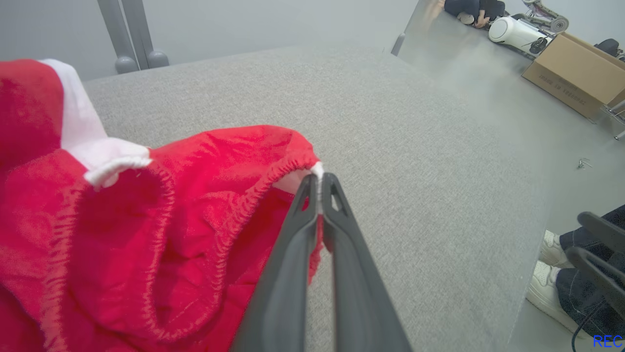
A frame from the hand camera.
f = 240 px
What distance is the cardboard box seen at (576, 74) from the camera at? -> 173.4 centimeters
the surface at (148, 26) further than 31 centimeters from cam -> yes
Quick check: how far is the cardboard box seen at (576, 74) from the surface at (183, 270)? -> 277.7 centimeters
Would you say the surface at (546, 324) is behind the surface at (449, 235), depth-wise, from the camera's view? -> yes
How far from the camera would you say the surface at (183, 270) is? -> 16.4 centimeters
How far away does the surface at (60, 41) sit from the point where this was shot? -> 40.9 centimeters
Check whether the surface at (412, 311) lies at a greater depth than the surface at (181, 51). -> no
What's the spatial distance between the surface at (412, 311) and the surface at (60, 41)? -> 68.2 centimeters
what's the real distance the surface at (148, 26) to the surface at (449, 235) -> 66.6 centimeters
